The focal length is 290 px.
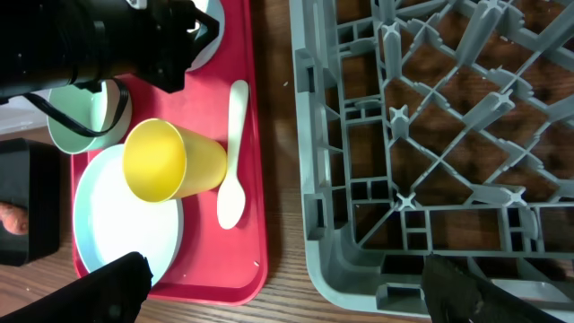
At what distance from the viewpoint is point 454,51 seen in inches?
9.06

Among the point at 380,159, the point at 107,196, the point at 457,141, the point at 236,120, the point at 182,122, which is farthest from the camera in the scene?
the point at 107,196

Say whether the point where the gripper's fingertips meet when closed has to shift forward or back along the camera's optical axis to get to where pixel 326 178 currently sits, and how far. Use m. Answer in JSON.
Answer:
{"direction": "forward", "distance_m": 0.112}

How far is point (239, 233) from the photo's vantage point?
312 mm

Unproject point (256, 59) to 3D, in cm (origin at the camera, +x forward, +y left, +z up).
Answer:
(31.9, 3.1, 11.1)

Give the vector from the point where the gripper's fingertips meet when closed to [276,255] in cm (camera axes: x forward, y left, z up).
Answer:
(20.2, 0.7, -6.1)

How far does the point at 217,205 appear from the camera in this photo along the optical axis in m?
0.325

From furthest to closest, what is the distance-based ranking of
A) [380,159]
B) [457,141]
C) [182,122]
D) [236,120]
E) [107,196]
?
[107,196]
[182,122]
[236,120]
[380,159]
[457,141]

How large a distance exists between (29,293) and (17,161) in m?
0.214

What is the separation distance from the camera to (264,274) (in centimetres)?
28.2

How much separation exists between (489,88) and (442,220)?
113 mm

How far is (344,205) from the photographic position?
25.8cm

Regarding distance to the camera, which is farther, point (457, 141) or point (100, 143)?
point (100, 143)

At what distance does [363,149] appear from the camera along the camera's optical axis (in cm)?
26.6

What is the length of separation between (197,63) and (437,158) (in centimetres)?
25.2

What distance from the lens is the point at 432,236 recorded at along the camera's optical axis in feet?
0.785

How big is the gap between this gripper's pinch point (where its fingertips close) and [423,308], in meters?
0.114

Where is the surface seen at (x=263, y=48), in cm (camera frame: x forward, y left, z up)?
(31.7, 2.3, 12.2)

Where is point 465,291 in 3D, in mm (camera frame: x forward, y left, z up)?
(73, -46, -33)

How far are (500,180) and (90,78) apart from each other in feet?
1.017

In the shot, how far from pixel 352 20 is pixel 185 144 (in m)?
0.194

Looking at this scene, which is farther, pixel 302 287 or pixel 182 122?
pixel 182 122

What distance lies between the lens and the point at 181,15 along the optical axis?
20.5 centimetres

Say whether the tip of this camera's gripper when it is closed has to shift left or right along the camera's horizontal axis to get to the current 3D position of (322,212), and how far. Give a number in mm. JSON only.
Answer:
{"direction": "right", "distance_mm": 26}

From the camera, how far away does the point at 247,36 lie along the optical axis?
0.306m

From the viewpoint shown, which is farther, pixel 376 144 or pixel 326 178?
pixel 376 144

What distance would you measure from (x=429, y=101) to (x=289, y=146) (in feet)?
0.438
